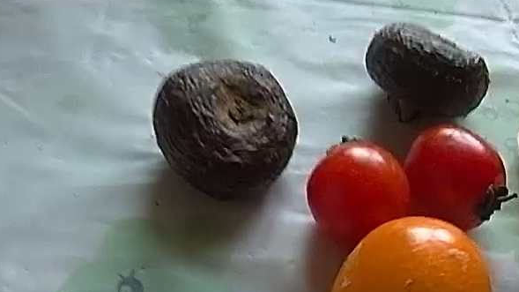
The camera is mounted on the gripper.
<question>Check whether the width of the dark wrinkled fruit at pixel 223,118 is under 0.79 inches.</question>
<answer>nope</answer>
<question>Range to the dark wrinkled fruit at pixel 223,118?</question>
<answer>13.9 centimeters</answer>
